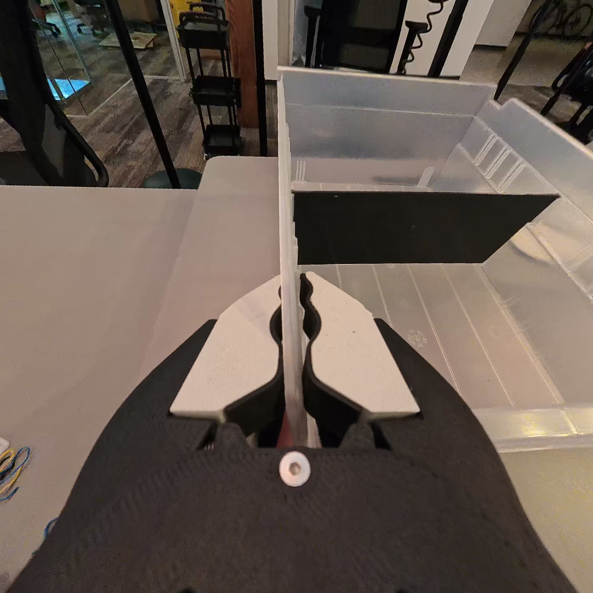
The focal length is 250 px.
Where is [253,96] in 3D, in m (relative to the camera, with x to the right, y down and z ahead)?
(-0.364, -1.679, 2.089)

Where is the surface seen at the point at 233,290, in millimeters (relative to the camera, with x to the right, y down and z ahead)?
(-66, -6, 259)

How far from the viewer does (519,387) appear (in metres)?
0.178

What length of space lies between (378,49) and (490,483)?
2.134 metres

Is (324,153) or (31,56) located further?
(31,56)

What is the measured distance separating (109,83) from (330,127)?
3944 mm

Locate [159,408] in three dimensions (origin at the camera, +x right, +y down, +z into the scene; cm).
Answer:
(-3.5, 2.9, 6.4)

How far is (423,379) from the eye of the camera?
7.1 cm

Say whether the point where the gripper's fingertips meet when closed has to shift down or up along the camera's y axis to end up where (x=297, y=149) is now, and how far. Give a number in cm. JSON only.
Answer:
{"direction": "up", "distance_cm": 14.6}

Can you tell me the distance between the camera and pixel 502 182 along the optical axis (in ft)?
0.722

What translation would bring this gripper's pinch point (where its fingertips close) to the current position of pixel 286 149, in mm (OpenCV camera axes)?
(-7, -84, 17)

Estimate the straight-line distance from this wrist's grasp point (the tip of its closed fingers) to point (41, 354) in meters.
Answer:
0.304

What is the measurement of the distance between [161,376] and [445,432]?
7.6 cm

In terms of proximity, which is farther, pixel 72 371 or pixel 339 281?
pixel 72 371

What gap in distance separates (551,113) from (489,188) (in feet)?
15.309

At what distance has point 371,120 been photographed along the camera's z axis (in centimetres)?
24.9

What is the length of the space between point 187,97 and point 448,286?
3.488 meters

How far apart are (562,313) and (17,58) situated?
961 mm

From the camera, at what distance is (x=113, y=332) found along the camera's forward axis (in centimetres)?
28.3

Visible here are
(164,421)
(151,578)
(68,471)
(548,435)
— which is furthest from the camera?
(68,471)

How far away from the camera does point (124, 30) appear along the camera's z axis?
1012 mm

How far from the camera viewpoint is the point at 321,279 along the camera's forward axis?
0.383 feet

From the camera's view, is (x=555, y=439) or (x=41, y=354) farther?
(x=41, y=354)

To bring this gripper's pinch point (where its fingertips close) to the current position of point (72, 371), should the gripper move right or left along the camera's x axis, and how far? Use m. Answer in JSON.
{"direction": "left", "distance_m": 0.231}

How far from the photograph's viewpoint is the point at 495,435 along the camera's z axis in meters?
0.116

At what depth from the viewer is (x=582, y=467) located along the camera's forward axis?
17.9cm

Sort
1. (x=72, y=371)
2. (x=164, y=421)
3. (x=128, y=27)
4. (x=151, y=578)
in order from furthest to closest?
(x=128, y=27) → (x=72, y=371) → (x=164, y=421) → (x=151, y=578)
